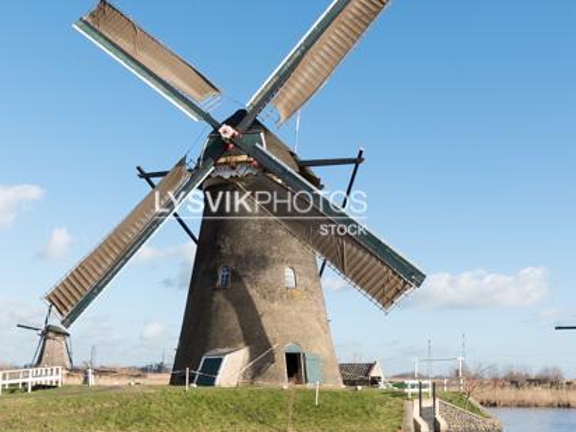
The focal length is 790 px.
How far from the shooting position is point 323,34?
2507 cm

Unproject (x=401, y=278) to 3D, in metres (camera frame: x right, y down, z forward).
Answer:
(3.36, 1.85, 23.27)

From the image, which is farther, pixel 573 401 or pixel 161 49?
pixel 573 401

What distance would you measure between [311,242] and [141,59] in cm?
822

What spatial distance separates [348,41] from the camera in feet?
83.8

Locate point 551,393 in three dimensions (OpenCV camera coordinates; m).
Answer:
(16.18, 10.90, 48.70)

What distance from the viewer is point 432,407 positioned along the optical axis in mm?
26918

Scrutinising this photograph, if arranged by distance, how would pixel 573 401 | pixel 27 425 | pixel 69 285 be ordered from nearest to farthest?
pixel 27 425 < pixel 69 285 < pixel 573 401

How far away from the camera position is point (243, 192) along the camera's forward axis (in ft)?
86.6

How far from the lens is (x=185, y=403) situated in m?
23.0

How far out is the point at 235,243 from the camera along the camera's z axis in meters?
26.8

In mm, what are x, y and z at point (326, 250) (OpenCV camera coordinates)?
(1224, 1114, 25129)

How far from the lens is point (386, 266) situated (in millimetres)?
23586

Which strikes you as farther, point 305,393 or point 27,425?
point 305,393

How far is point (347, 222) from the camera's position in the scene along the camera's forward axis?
24026 mm

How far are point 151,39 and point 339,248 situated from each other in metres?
9.21

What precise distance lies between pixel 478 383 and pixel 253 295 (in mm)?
29234

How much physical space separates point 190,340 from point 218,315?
4.70 feet

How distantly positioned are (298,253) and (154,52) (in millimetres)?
8350

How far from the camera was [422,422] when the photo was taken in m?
25.6

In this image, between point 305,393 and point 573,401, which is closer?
point 305,393

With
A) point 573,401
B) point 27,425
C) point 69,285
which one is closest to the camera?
point 27,425

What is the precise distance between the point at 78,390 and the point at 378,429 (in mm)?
9838
